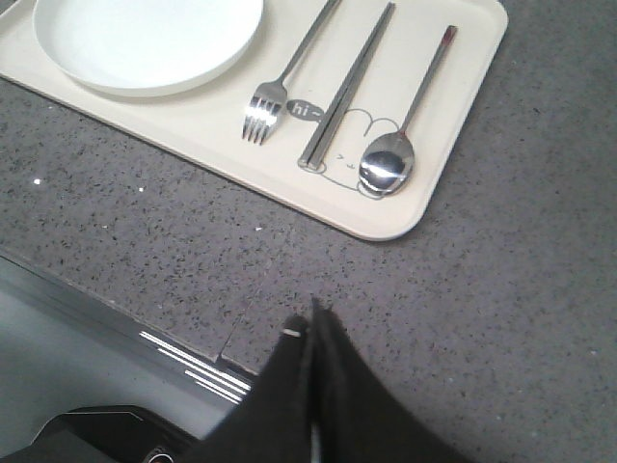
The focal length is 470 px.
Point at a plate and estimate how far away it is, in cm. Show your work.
Position in the image: (122, 47)
Endpoints: (42, 48), (246, 48)
Size in the image = 246 - 42 = 204 px
Actual size ≈ 16.2 cm
Depth = focal length * actual size / size in the image = 470 * 16.2 / 204 = 37.3 cm
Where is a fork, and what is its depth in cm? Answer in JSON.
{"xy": [266, 103], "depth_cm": 35.6}
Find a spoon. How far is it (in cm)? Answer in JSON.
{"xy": [387, 163], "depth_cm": 33.5}
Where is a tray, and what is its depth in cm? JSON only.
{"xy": [196, 124], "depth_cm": 35.8}
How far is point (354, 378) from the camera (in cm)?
8.3
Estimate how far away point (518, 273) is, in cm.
30.9
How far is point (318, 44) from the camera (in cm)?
40.0
